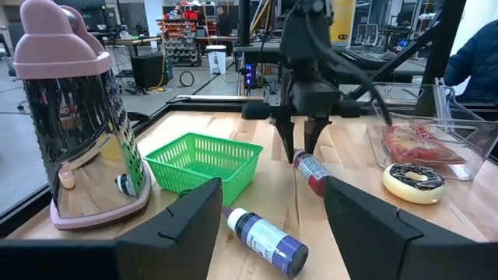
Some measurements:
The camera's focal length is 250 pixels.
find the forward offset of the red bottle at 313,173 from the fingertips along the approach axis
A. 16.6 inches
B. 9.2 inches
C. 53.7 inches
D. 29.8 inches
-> B
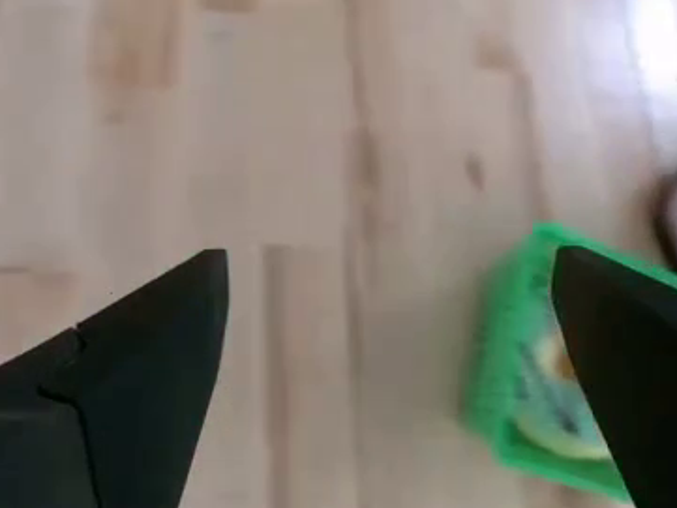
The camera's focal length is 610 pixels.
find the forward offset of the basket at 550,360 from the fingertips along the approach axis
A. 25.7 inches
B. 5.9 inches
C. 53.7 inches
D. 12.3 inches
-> B
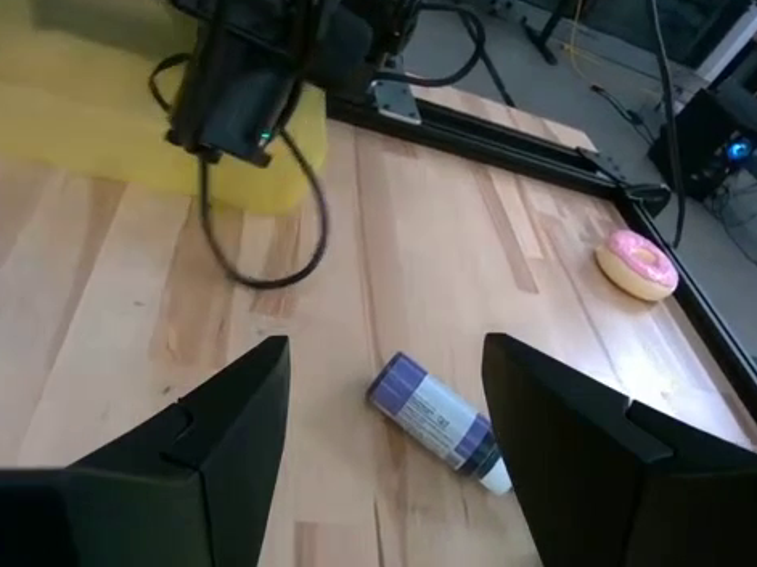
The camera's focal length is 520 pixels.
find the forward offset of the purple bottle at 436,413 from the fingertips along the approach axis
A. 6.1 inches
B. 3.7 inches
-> A
